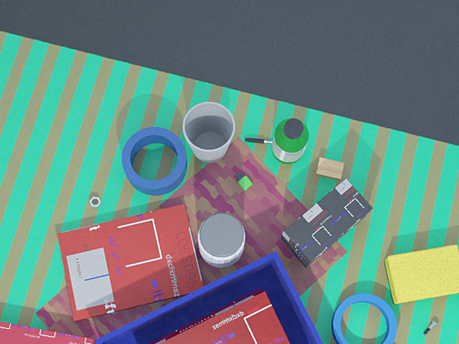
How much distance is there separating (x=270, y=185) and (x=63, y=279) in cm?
36.6

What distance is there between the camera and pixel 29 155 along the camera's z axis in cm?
135.2

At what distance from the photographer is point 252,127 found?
137.0 centimetres

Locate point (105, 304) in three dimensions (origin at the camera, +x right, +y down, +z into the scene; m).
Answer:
(-0.194, 0.208, 1.278)

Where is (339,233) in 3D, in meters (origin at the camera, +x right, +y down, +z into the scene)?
(0.168, 0.094, 1.251)

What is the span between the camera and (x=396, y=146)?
4.477 ft

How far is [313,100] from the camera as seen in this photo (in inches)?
88.99

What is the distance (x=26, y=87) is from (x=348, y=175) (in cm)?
56.2

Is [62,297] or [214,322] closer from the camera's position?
[214,322]

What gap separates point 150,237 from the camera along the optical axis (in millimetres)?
1305

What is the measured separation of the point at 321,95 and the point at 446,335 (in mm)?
1087

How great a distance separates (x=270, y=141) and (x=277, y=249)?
181 mm

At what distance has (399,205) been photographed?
4.395 feet

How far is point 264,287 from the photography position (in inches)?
51.14

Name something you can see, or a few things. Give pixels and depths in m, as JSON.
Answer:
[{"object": "block", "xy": [329, 169], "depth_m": 1.337}, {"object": "plug", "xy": [243, 180], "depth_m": 1.336}]

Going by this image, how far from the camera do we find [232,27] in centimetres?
231.2

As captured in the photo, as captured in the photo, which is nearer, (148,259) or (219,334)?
(219,334)
